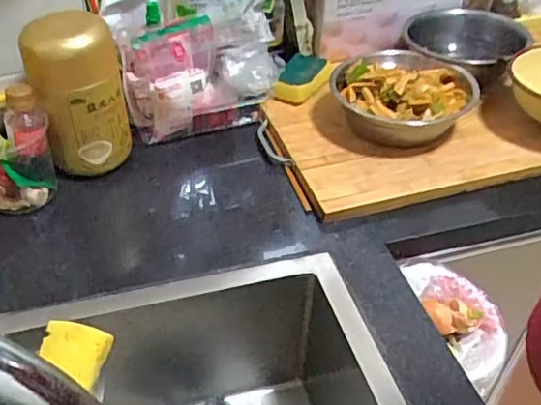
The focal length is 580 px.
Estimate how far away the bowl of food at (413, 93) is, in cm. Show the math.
Edge pixels: (332, 95), (480, 95)
True size ≈ 20.3 cm
Size in pixels = 480 - 332 = 148 px
Distance = focal length · true size / size in pixels = 580 · 20.3 / 148 = 79.6 cm
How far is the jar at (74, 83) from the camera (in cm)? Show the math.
Edge pixels: (61, 11), (94, 176)
True size ≈ 21.3 cm
Size in pixels = √((94 - 61)² + (176 - 11)²) = 168 px
Distance = focal length · true size / size in pixels = 580 · 21.3 / 168 = 73.5 cm
